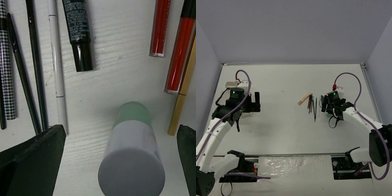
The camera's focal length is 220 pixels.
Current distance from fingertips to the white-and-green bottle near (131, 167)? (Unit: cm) About 6 cm.
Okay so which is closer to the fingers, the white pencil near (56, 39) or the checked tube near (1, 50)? Go with the white pencil.
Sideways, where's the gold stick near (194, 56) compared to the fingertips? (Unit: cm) Maybe 6 cm to the right.
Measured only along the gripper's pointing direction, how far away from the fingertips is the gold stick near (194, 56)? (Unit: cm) About 7 cm.
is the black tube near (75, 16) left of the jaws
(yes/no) yes
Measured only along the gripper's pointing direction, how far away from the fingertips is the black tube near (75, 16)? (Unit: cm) Roughly 9 cm ahead of the tips.
